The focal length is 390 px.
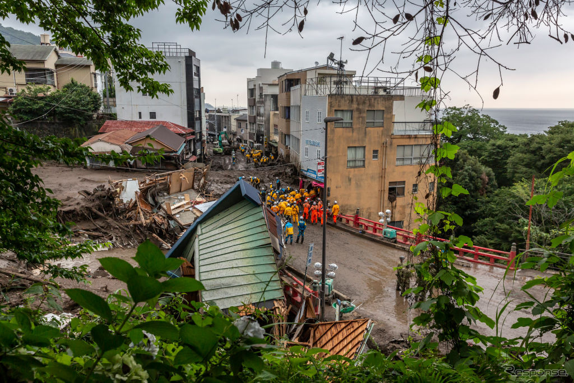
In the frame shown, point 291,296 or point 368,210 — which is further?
point 368,210

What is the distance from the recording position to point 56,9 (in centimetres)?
619

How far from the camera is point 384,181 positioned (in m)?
28.5

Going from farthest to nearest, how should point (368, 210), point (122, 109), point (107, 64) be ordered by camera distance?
point (122, 109)
point (368, 210)
point (107, 64)

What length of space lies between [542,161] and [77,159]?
36.2 m

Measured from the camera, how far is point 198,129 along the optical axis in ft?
141

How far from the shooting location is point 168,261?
54.7 inches

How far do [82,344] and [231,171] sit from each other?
31.9 metres

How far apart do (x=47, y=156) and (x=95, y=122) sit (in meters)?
37.3

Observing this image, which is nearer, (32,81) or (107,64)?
(107,64)

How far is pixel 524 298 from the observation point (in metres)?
13.7

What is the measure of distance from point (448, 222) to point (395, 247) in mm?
17480

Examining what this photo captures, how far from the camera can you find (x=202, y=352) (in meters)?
1.48

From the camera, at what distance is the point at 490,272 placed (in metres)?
17.4

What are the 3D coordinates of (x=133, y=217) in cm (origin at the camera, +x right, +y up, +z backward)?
(-795, -134, -1998)

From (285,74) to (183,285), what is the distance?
1565 inches

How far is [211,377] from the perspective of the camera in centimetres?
161

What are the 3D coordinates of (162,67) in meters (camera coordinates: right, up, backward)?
(-2.37, 2.36, -7.30)

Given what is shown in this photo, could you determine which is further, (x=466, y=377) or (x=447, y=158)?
(x=447, y=158)

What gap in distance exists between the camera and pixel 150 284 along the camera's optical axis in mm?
1273

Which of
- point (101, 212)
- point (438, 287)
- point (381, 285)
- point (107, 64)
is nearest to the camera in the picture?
point (438, 287)

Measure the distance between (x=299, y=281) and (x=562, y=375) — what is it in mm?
11146

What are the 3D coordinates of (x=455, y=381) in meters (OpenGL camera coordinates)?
(1.09, -1.23, -2.49)
